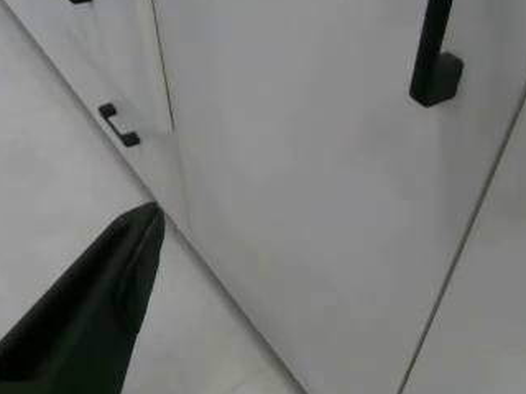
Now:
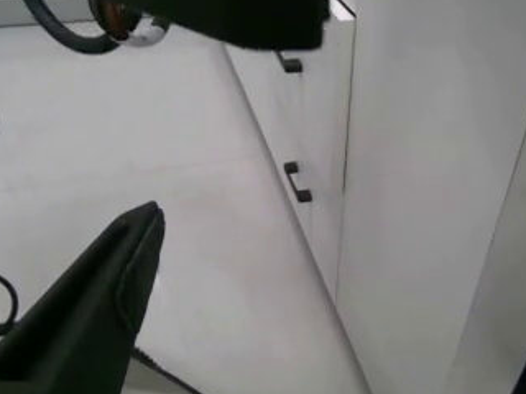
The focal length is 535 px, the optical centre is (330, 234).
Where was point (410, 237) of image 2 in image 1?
[257, 164]
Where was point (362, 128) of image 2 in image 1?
[178, 56]
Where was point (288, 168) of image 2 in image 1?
[104, 111]
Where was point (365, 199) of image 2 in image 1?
[200, 132]
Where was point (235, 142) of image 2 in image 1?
[31, 90]
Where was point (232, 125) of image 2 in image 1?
[21, 71]
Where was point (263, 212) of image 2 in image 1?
[87, 164]
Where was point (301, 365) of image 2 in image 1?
[173, 312]
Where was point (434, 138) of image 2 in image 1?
[261, 58]
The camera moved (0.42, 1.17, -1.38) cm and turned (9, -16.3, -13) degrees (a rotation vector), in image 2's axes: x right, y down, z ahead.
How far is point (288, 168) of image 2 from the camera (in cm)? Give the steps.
In image 1: (104, 111)
Lens distortion: small
Corrected for the turn = (104, 111) rotated by (-9, 16.3, 13) degrees = (291, 175)
Parallax in y = 175 - 168 = 7 px, too small to triangulate
Depth ≈ 88.9 cm
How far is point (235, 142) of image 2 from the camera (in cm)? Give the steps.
In image 1: (31, 90)
Lens distortion: small
Corrected for the turn = (31, 90) rotated by (-9, 16.3, 13) degrees = (238, 147)
Parallax in y = 147 - 142 = 5 px, too small to triangulate
Depth ≈ 124.9 cm
